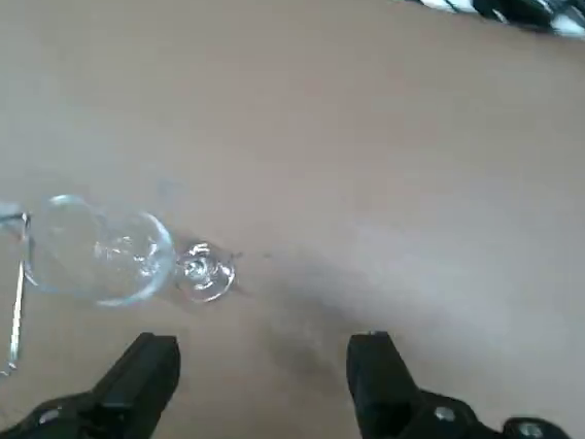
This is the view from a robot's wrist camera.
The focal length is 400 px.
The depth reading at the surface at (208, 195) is 45.7 cm.
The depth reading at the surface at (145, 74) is 51.8 cm.
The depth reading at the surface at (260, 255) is 42.7 cm.
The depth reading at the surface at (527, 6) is 39.1 cm.
